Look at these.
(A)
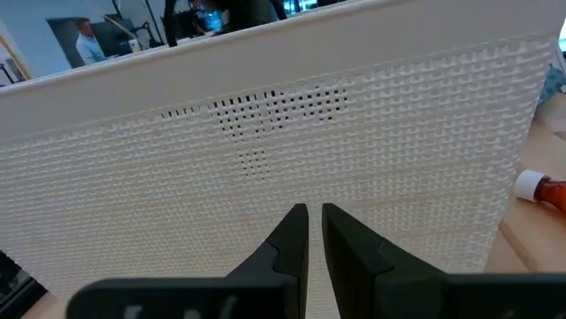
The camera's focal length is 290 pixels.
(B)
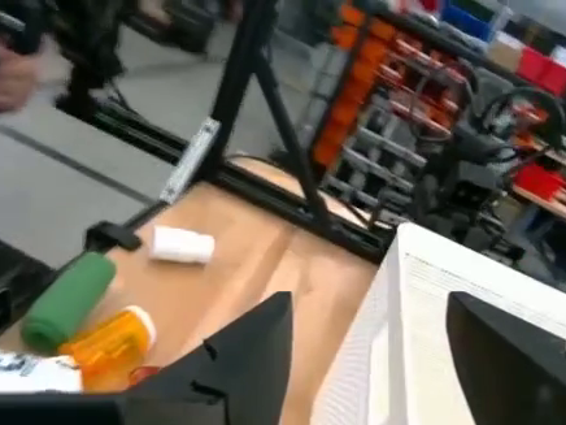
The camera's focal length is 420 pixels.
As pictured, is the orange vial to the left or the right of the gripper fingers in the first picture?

right

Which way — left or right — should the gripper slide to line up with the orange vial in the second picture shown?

left

